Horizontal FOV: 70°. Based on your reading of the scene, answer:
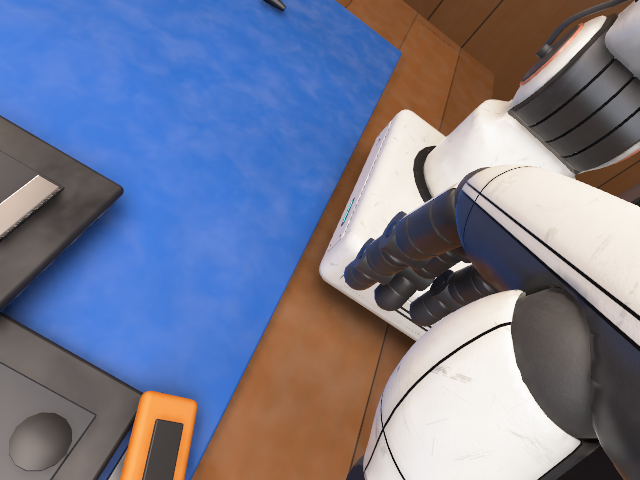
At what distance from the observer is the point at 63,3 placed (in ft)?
1.772

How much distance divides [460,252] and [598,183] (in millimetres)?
1662

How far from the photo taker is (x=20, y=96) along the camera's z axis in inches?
17.53

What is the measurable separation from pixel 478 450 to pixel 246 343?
1.145 feet

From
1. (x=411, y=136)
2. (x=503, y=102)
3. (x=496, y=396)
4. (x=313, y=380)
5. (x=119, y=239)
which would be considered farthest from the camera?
(x=411, y=136)

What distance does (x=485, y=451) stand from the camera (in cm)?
9.6

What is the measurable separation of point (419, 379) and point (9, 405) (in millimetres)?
310

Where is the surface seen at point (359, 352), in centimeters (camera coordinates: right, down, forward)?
(4.3, 12.2, 49.6)

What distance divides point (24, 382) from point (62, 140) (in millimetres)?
239

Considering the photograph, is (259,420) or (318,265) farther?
(318,265)

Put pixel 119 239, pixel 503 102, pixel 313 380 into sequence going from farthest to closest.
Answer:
pixel 503 102
pixel 313 380
pixel 119 239

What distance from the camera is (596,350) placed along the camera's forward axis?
85 millimetres

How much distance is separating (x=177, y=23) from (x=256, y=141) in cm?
21.3

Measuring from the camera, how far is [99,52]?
1.730 feet

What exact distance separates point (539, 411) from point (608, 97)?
407 millimetres

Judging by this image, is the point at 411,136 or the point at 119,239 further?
the point at 411,136

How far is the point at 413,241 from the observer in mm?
206

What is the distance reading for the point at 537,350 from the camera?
0.092 metres

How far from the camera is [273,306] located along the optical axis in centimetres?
46.2

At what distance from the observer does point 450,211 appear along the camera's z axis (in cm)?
17.6

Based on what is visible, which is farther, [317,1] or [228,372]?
[317,1]

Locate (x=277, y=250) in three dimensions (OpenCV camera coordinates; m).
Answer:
(-0.047, 0.012, 0.503)

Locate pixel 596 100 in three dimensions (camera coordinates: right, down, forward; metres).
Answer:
(0.246, -0.124, 0.404)
